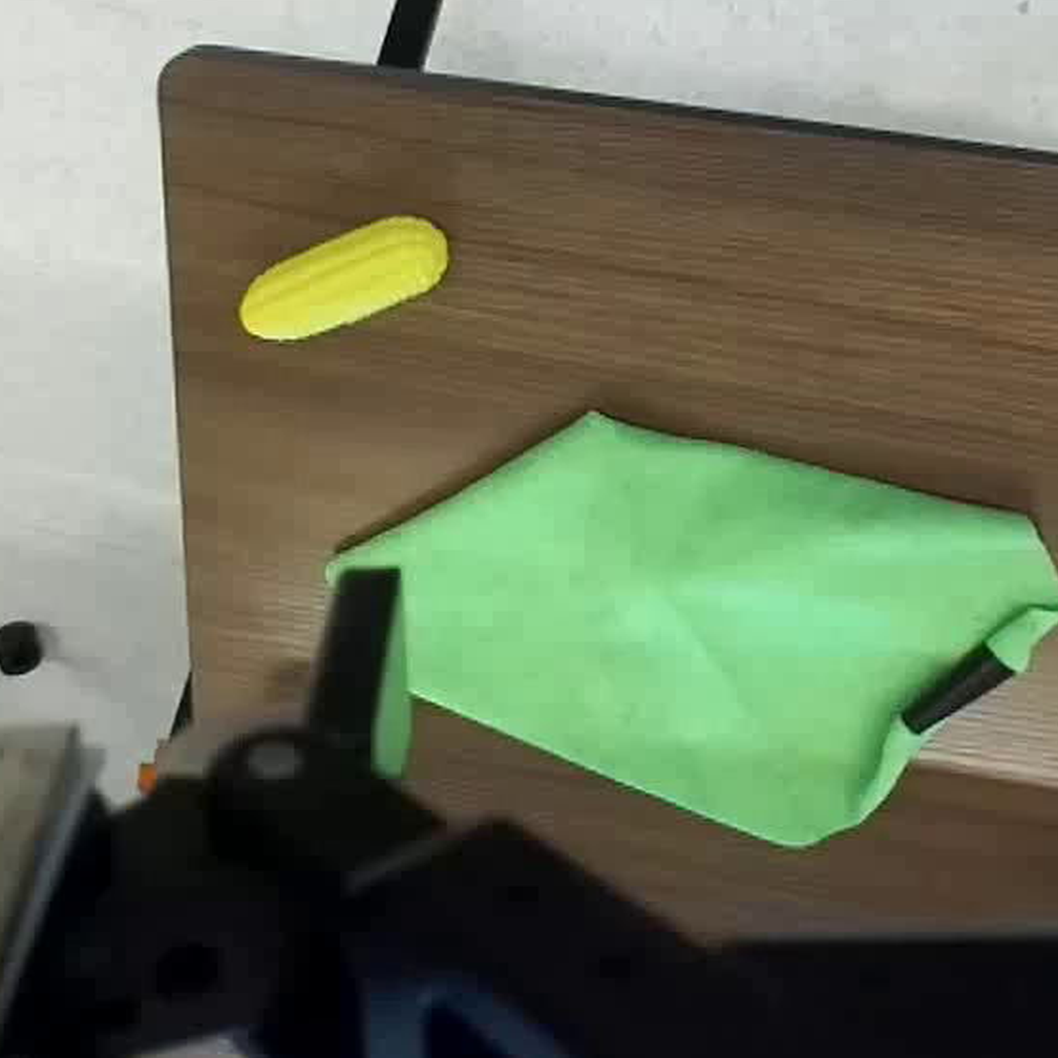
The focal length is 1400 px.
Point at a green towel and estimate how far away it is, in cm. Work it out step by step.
Pixel: (694, 604)
Edges: (352, 548), (930, 686)
Size in pixels = √((930 - 352)² + (686 - 548)²) = 594 px
Actual size ≈ 26.5 cm
Depth = focal length · actual size / size in pixels = 1400 · 26.5 / 594 = 62.5 cm
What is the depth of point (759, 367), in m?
0.56
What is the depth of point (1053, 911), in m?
0.68
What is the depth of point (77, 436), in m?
1.53
